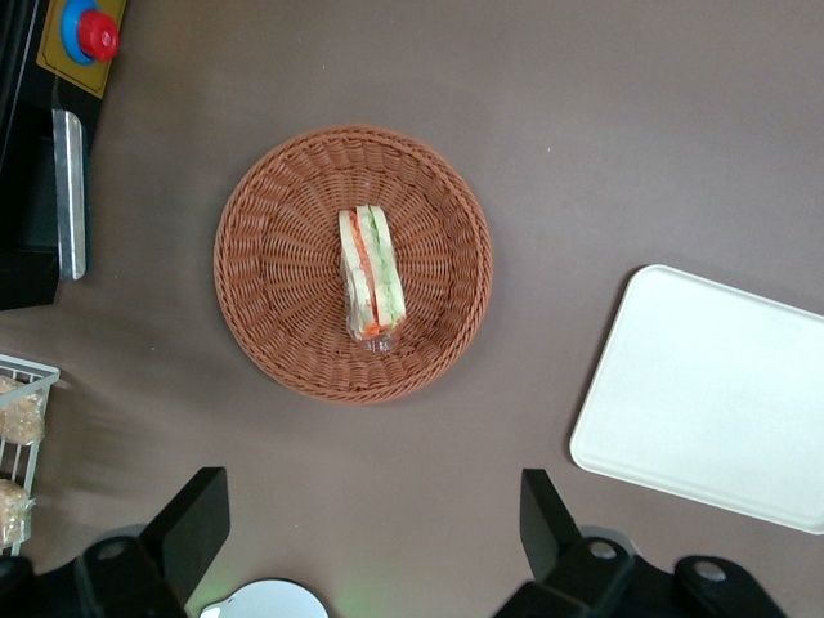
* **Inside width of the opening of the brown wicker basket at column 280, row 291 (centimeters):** 27.4 centimetres
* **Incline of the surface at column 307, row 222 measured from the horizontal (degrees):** 4 degrees
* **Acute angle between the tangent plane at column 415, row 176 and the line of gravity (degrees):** 34 degrees
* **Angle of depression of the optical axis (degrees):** 82 degrees
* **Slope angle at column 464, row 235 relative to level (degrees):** 59 degrees
